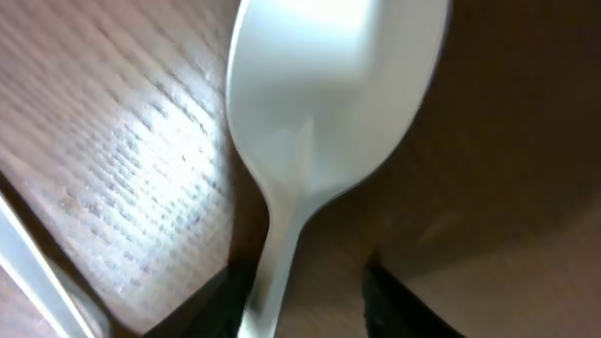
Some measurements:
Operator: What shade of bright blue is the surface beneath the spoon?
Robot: It's brown, not blue.
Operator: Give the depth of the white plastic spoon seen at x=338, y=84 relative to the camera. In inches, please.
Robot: 2.6
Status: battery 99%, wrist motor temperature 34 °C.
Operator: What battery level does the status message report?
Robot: The status message reports a battery level of 99%.
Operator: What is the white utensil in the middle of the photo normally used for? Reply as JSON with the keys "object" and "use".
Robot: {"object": "spoon", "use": "scooping, stirring or eating food"}
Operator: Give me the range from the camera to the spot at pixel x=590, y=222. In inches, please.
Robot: 3.5
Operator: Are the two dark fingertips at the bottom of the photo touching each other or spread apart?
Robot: The two dark fingertips are spread apart.
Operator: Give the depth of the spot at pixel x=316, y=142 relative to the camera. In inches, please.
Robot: 2.8
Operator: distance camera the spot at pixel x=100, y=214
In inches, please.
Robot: 3.3
